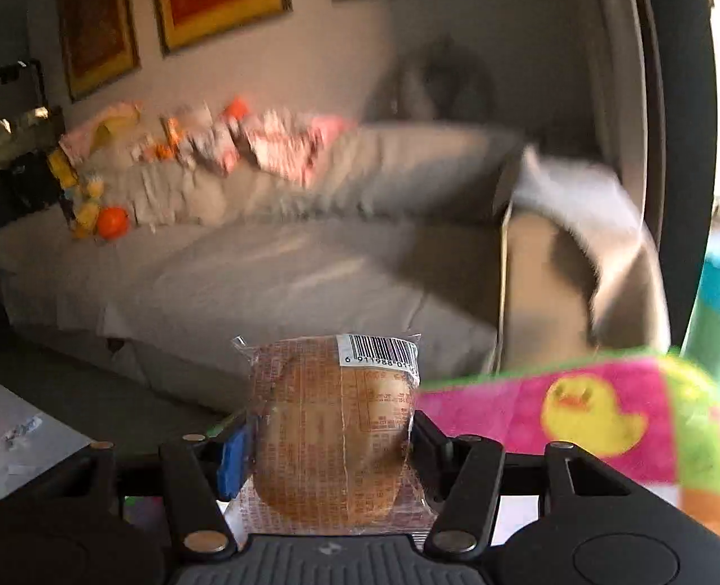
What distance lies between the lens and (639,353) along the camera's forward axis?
0.463 m

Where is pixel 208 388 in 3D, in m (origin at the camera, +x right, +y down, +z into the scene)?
(-0.403, 0.255, 1.046)

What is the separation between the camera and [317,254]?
3.425ft

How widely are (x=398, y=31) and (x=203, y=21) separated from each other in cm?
87.4

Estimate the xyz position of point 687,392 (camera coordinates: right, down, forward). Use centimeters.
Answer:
(39.9, 11.0, 38.2)

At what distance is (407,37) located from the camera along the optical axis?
1.245 m

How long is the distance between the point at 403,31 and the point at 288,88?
1.648 ft

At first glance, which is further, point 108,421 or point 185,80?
point 185,80

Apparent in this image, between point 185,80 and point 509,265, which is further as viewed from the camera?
point 185,80

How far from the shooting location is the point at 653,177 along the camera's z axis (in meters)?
0.747

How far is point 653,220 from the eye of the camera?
0.792 m

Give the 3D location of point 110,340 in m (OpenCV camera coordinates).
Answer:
(-0.779, 0.141, 1.141)

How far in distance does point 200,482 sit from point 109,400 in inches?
56.53

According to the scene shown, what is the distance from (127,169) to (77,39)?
1.076 meters

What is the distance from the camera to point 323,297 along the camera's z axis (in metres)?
0.867

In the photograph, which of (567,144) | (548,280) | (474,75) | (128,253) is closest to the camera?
(548,280)

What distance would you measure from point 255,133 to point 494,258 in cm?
89.3

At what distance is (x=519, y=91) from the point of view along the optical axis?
1.139m

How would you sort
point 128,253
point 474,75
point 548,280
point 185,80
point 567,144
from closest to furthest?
point 548,280 → point 567,144 → point 474,75 → point 128,253 → point 185,80

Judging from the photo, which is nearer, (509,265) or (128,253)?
(509,265)

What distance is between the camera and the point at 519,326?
2.200 ft

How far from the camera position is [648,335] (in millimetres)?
536

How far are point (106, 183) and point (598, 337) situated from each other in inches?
80.07
